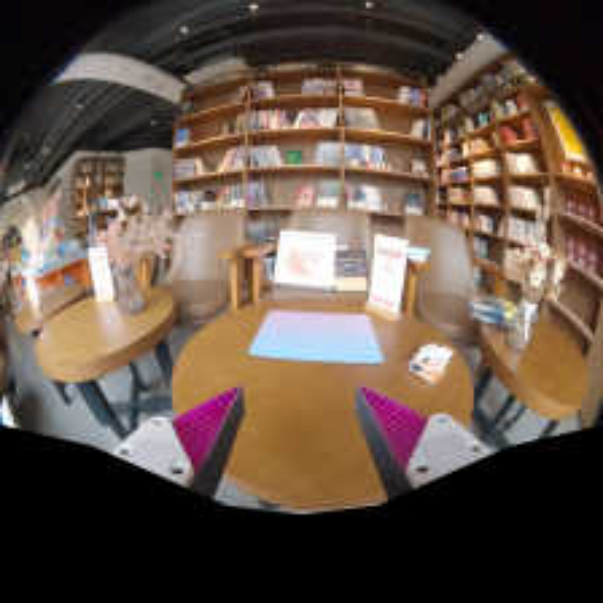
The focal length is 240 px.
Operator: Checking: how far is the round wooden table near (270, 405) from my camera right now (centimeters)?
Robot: 32.5 centimeters.
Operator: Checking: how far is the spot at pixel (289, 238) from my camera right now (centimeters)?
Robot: 119.8 centimeters.
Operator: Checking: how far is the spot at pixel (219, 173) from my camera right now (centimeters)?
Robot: 189.4 centimeters.
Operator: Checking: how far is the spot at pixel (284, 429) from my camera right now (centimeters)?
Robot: 28.4 centimeters.
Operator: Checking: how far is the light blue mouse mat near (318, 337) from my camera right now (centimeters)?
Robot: 50.8 centimeters.
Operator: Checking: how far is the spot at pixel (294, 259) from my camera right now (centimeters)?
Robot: 116.9 centimeters.
